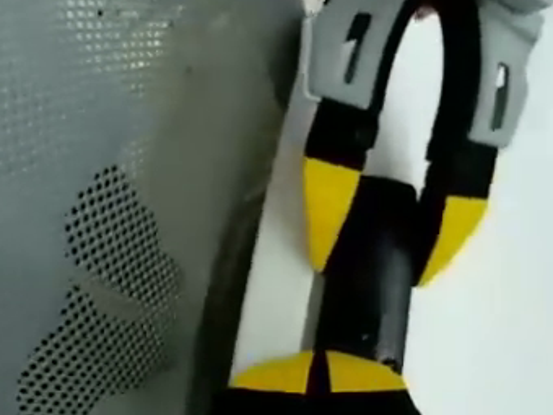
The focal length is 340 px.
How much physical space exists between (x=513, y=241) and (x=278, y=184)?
0.140 meters

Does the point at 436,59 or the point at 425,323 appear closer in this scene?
the point at 425,323

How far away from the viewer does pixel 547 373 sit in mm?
137

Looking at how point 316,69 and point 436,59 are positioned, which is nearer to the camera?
point 316,69

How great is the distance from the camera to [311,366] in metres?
0.103

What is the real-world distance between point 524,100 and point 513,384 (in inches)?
5.77

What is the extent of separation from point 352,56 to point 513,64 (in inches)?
2.49

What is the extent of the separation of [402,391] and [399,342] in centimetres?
5.0

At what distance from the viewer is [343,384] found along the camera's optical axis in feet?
0.274

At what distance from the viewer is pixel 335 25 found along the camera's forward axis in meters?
0.101

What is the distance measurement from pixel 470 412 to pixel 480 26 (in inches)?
6.89

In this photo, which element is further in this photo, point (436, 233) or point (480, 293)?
point (480, 293)

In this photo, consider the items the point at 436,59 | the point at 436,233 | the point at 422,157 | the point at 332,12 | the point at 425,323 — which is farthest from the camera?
the point at 436,59

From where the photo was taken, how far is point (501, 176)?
183 mm

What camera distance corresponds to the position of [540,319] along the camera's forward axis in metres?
0.150

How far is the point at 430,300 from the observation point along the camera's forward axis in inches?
5.95

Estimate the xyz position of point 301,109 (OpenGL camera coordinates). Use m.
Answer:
(0.013, 0.053, -0.181)

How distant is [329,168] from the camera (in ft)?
0.387

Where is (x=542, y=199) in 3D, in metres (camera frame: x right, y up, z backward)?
(0.177, 0.003, -0.181)

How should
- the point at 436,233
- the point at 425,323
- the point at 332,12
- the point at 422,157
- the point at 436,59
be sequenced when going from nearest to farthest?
the point at 332,12 → the point at 436,233 → the point at 425,323 → the point at 422,157 → the point at 436,59

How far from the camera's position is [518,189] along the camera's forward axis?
0.593 feet

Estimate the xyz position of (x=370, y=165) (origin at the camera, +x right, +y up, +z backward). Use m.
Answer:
(0.049, 0.022, -0.174)

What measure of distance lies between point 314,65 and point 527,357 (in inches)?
7.33
